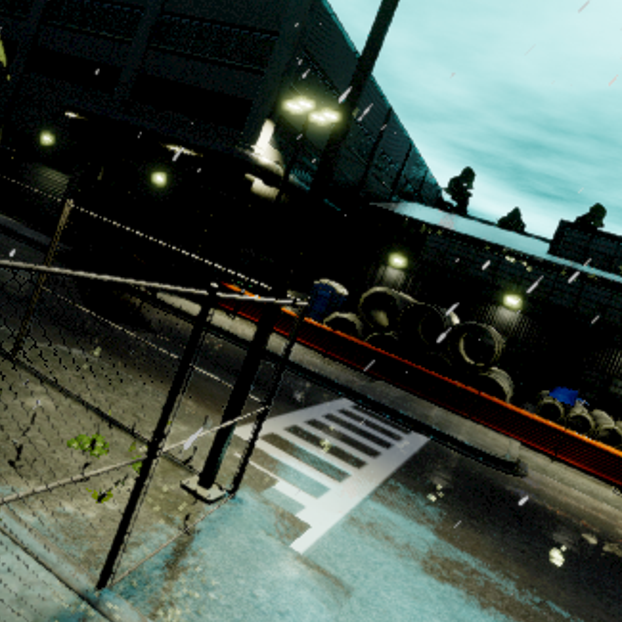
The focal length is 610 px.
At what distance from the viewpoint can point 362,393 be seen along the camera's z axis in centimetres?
2094

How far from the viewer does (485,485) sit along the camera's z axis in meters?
16.8

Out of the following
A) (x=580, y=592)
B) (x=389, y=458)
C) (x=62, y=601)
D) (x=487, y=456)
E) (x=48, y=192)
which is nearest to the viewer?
(x=62, y=601)

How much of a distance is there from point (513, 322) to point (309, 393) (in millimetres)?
17120

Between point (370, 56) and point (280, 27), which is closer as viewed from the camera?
point (370, 56)

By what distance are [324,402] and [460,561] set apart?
802 cm

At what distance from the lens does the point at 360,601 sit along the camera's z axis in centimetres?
818

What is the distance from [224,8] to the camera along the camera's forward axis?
28130 millimetres

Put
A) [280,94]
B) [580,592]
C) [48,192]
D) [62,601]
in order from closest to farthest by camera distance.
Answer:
1. [62,601]
2. [580,592]
3. [280,94]
4. [48,192]

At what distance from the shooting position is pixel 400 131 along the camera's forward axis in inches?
1805

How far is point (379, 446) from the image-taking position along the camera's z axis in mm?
16214

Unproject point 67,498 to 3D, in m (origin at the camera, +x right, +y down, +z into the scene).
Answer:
(-2.93, 2.23, 7.14)

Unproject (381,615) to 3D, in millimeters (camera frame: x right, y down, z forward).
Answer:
(799, 3734, 8099)

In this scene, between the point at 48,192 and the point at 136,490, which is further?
the point at 48,192

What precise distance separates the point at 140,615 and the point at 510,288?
98.3ft

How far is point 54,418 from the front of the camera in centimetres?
913

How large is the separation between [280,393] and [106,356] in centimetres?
541

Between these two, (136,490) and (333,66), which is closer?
(136,490)

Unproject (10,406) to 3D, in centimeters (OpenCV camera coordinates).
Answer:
(-457, 145, 884)

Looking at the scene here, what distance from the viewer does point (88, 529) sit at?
6.75 meters

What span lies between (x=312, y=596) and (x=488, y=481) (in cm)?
1088

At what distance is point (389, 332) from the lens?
90.0 feet

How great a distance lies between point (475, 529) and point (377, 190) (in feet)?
118
